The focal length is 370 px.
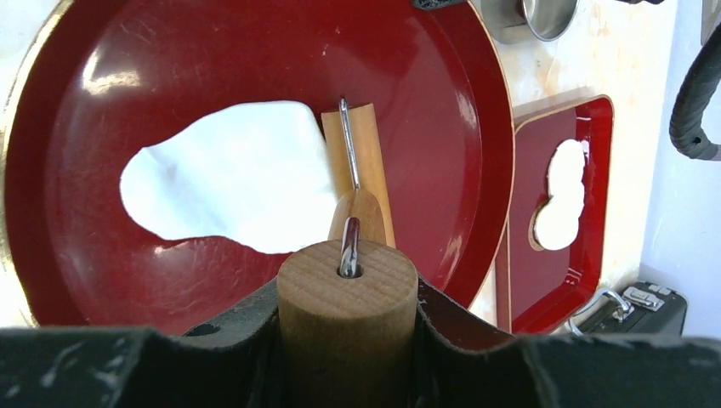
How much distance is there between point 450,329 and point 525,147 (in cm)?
29.7

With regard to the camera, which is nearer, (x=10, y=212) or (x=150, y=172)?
(x=10, y=212)

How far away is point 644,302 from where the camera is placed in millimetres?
486

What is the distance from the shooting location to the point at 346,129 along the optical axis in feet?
0.695

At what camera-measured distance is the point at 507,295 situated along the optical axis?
348 millimetres

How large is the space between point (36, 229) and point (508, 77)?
321mm

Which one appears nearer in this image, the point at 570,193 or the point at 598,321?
the point at 570,193

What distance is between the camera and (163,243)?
0.187 meters

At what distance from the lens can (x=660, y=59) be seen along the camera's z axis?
0.436 meters

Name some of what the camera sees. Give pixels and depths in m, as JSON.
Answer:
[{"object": "roller", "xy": [354, 166], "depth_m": 0.214}]

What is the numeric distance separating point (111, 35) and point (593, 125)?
412mm

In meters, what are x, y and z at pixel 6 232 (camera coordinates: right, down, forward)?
(-0.135, 0.010, 0.138)

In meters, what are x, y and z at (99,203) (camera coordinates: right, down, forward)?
(-0.121, -0.001, 0.168)

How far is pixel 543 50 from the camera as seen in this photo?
319 millimetres

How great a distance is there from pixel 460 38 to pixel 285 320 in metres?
0.231

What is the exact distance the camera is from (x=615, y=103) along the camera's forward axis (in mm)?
406

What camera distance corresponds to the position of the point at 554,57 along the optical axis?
1.081 ft

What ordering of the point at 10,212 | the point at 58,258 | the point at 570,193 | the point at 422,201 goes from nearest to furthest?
the point at 10,212 → the point at 58,258 → the point at 422,201 → the point at 570,193
